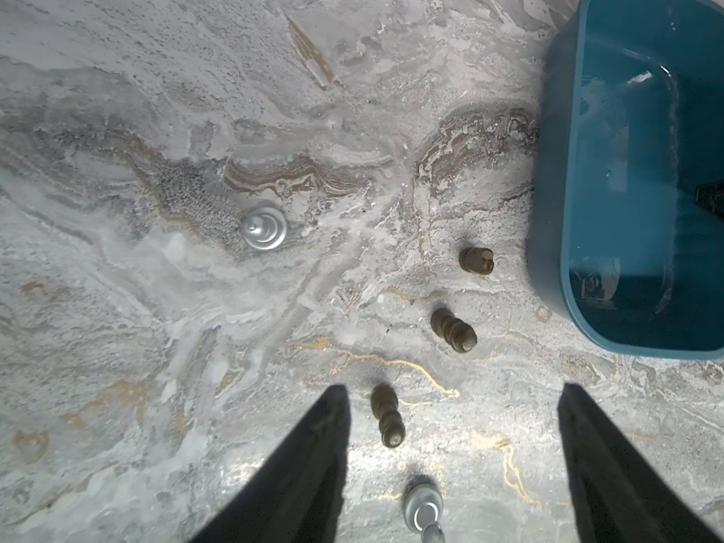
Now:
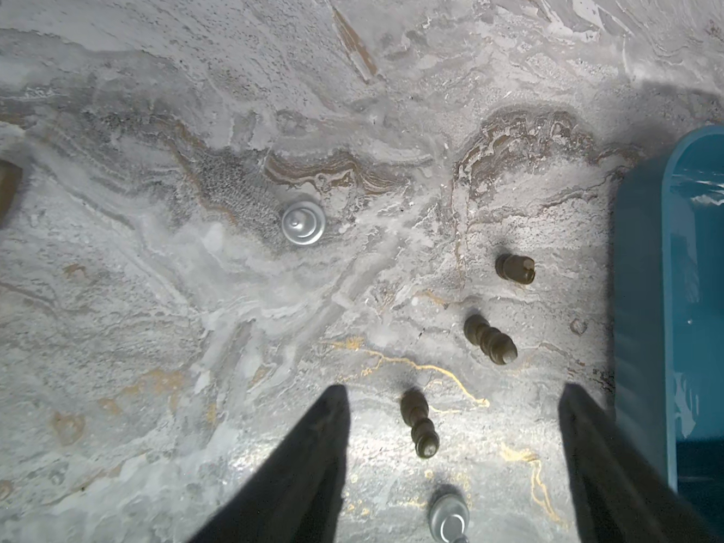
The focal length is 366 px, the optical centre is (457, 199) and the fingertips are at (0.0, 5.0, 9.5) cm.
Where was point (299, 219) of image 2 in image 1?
[256, 224]
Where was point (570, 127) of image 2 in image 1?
[527, 122]
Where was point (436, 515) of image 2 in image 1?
[410, 505]
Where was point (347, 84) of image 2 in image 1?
[304, 91]
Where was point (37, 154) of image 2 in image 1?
out of view
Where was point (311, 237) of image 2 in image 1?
[273, 242]
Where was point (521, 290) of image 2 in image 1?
[486, 282]
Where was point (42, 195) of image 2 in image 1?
out of view
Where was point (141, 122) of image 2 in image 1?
[96, 138]
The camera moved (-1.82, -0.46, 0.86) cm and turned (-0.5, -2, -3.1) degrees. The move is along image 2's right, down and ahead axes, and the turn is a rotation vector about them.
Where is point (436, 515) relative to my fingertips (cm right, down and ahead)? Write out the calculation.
Match in image 1: (410, 505)
Lens distortion: small
With the camera's turn undone = (410, 505) rotated by (0.5, 2, 3.1) degrees = (407, 496)
Disparity in x = 407 - 436 = -29 px
Pixels from centre = 407 - 457 = -50 px
Depth = (focal length * move right - pixels from centre * move ahead) / disparity = (366 * (-1.82) - (-50) * 0.86) / (-29) = (-666.12 - (-43)) / (-29) = -623.12 / (-29) = 21.5 cm
Right of the camera: about -1.2 cm
Down from the camera: about 17.4 cm
Offset = (right, down, depth) - fingertips = (-1.2, 17.4, 21.5) - (0.0, 5.0, 9.5) = (-1.2, 12.4, 12.0) cm
Between the fingers? no
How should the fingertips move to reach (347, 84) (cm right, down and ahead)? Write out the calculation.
Match in image 1: (304, 91)
Lens distortion: small
With the camera's turn undone = (304, 91) rotated by (0.5, 2, 3.1) degrees = (324, 81)
Disparity in x = 324 - 347 = -23 px
Pixels from centre = 324 - 457 = -133 px
Depth = (focal length * move right - pixels from centre * move ahead) / disparity = (366 * (-1.82) - (-133) * 0.86) / (-23) = (-666.12 - (-114.38)) / (-23) = -551.74 / (-23) = 24.0 cm
Right of the camera: about -7.2 cm
Down from the camera: about -7.0 cm
Offset = (right, down, depth) - fingertips = (-7.2, -7.0, 24.0) - (0.0, 5.0, 9.5) = (-7.2, -12.0, 14.5) cm
Between the fingers? no
